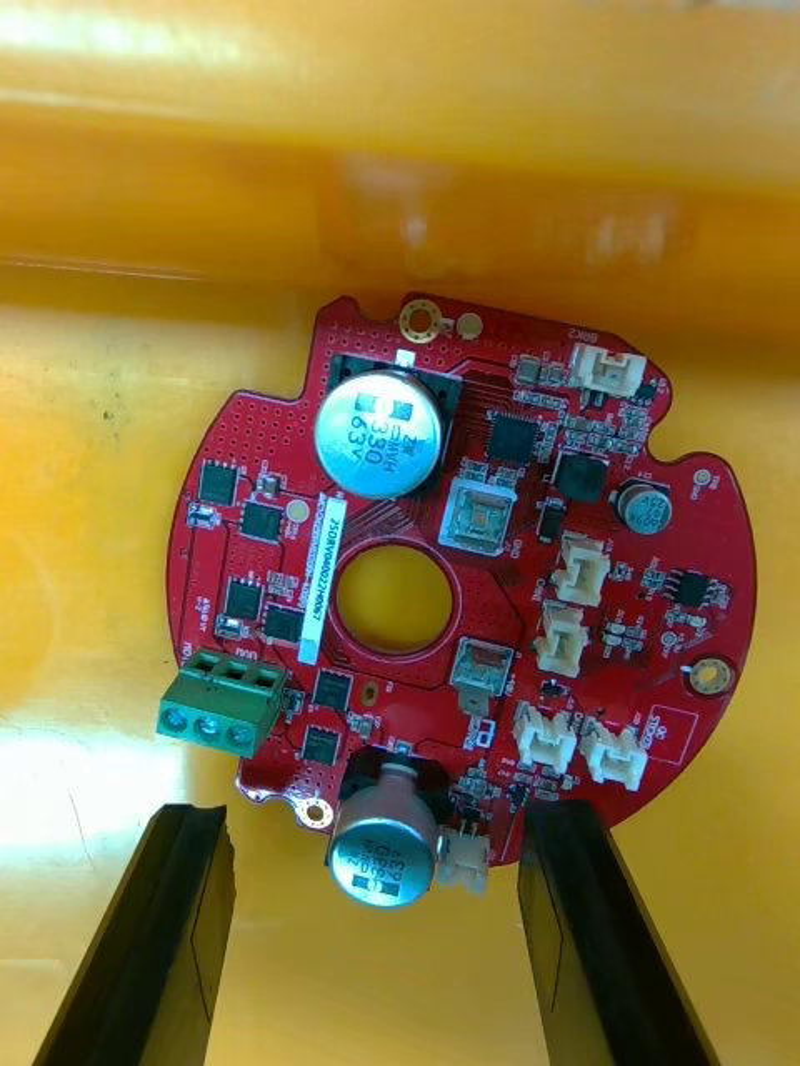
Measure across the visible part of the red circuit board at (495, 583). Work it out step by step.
True size: about 9.0 cm
Edges: (181, 497), (745, 652)
Size in the image = sqrt((745 - 181)^2 + (652 - 497)^2) = 585 px
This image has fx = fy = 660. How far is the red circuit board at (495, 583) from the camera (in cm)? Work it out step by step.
Distance = focal length * true size / size in the image = 660 * 9.0 / 585 = 10.2 cm
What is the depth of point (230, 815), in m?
0.12
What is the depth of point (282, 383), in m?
0.10
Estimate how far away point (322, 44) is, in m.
0.03
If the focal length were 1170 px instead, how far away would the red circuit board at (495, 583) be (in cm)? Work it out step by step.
Distance = focal length * true size / size in the image = 1170 * 9.0 / 585 = 18.0 cm
